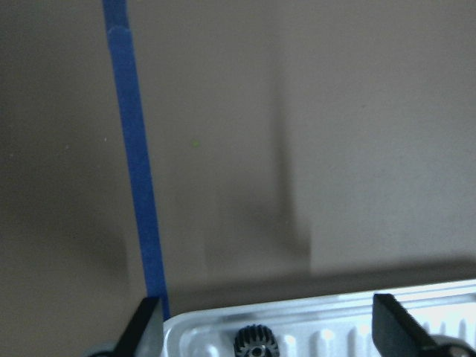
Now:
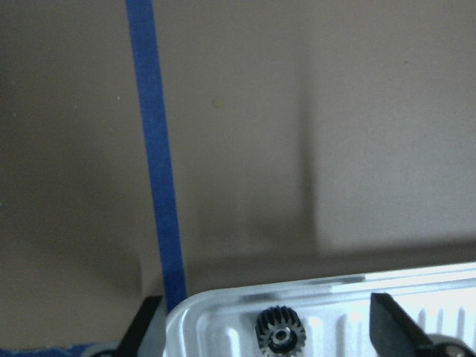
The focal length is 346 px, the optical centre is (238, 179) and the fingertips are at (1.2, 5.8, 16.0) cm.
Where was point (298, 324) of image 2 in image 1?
[272, 341]
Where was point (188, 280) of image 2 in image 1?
[171, 303]
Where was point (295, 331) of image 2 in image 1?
[269, 348]
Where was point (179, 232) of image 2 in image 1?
[162, 257]
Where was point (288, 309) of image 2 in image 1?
[263, 328]
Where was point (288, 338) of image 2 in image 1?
[264, 354]
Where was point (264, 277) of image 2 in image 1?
[242, 299]
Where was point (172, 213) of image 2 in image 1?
[155, 240]
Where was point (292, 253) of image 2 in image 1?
[268, 277]
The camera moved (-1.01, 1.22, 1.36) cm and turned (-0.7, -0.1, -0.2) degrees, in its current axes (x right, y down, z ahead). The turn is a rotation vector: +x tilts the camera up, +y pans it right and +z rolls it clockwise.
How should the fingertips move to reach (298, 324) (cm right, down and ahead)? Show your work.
Same point in image 1: (272, 341)
Lens distortion: small
Without the rotation = (272, 341) rotated by (0.7, 0.1, 0.2) degrees = (272, 336)
Shift in x = 272 - 298 = -26 px
Pixels from centre = 272 - 238 = 34 px
Depth = (focal length · move right - pixels from centre · move ahead) / shift = (346 · (-1.01) - 34 · 1.36) / (-26) = (-349.46 - 46.24) / (-26) = -395.7 / (-26) = 15.2 cm
Right of the camera = (x - centre x) · depth / focal length = (298 - 238) · 15.2 / 346 = 2.6 cm
Down from the camera = (y - centre y) · depth / focal length = (324 - 179) · 15.2 / 346 = 6.4 cm
Offset = (right, down, depth) - fingertips = (2.6, 6.4, 15.2) - (1.2, 5.8, 16.0) = (1.4, 0.6, -0.8) cm
If I closed now, would that point be between the fingertips? yes
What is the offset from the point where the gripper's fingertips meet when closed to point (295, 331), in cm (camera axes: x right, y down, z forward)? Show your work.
Same point in image 1: (269, 348)
Lens distortion: small
Without the rotation = (269, 348) rotated by (0.7, 0.1, 0.2) degrees = (269, 343)
Shift in x = 269 - 295 = -26 px
Pixels from centre = 269 - 238 = 31 px
Depth = (focal length · move right - pixels from centre · move ahead) / shift = (346 · (-1.01) - 31 · 1.36) / (-26) = (-349.46 - 42.16) / (-26) = -391.62 / (-26) = 15.1 cm
Right of the camera = (x - centre x) · depth / focal length = (295 - 238) · 15.1 / 346 = 2.5 cm
Down from the camera = (y - centre y) · depth / focal length = (331 - 179) · 15.1 / 346 = 6.6 cm
Offset = (right, down, depth) - fingertips = (2.5, 6.6, 15.1) - (1.2, 5.8, 16.0) = (1.3, 0.8, -0.9) cm
If I closed now, would that point be between the fingertips? yes
